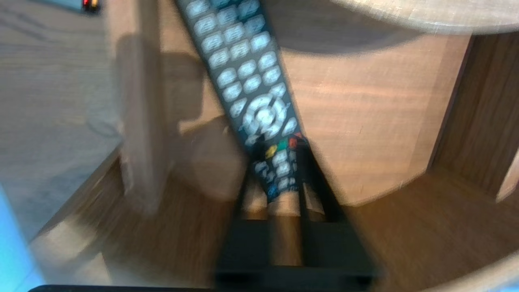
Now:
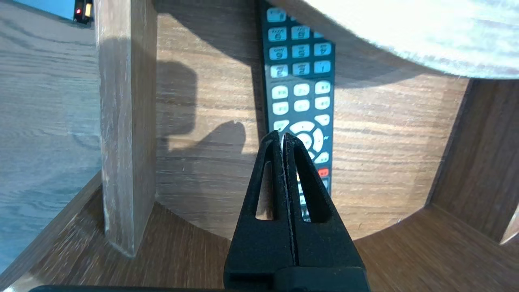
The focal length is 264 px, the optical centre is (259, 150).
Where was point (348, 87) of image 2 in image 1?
[345, 56]
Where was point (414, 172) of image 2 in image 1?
[415, 136]
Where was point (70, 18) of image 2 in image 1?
[78, 8]
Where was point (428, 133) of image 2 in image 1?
[428, 96]
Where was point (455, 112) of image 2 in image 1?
[456, 74]
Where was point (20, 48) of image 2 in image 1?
[35, 41]
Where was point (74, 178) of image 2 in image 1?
[96, 163]
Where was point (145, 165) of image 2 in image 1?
[159, 135]
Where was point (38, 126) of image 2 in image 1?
[58, 115]
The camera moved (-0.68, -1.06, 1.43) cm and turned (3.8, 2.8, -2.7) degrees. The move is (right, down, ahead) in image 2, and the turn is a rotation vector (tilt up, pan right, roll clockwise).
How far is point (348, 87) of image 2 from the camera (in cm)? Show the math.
Match in image 1: (345, 56)
Lens distortion: small
With the camera's turn undone = (345, 56) rotated by (-3.8, -2.8, 2.7) degrees = (333, 80)
Disparity in x = 333 − 348 = -15 px
Pixels from centre = 333 − 259 = 74 px
Depth = (focal length × move right − pixels from centre × move ahead) / disparity = (264 × (-0.68) − 74 × 1.43) / (-15) = (-179.52 − 105.82) / (-15) = -285.34 / (-15) = 19.0 cm
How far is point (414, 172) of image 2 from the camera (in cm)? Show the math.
Match in image 1: (415, 136)
Lens distortion: small
With the camera's turn undone = (415, 136) rotated by (-3.8, -2.8, 2.7) degrees = (398, 161)
Disparity in x = 398 − 414 = -16 px
Pixels from centre = 398 − 259 = 139 px
Depth = (focal length × move right − pixels from centre × move ahead) / disparity = (264 × (-0.68) − 139 × 1.43) / (-16) = (-179.52 − 198.77) / (-16) = -378.29 / (-16) = 23.6 cm
